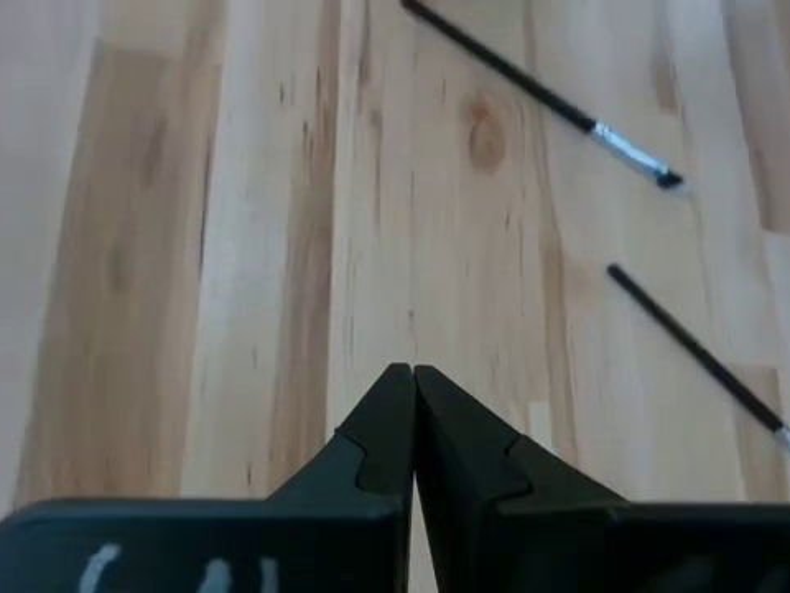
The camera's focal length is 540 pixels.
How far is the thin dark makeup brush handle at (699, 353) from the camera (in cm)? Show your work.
Real size ~ 10.5 cm
Endpoints: (609, 268), (779, 429)
Apparent size = sqrt((779 - 609)**2 + (429 - 268)**2) = 234 px
Depth = focal length * real size / apparent size = 540 * 10.5 / 234 = 24.2 cm
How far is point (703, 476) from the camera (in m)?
0.217
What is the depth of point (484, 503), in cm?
6.2
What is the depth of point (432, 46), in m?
0.229
